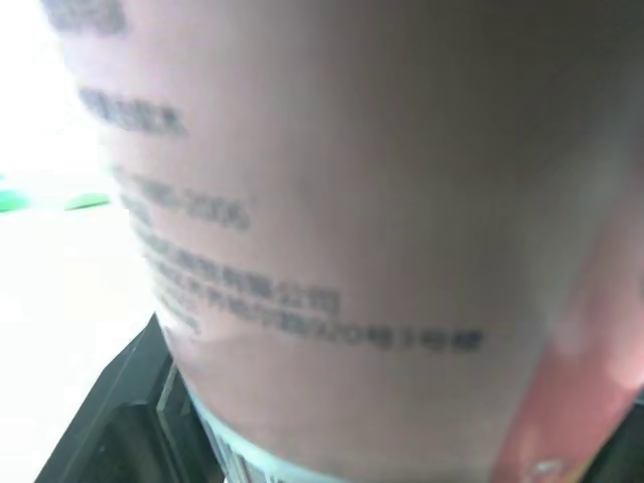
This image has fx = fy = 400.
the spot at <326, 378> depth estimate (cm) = 7.9
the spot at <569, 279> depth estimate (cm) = 8.5
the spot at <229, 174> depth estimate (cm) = 8.2
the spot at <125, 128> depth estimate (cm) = 6.7
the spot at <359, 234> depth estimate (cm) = 8.4
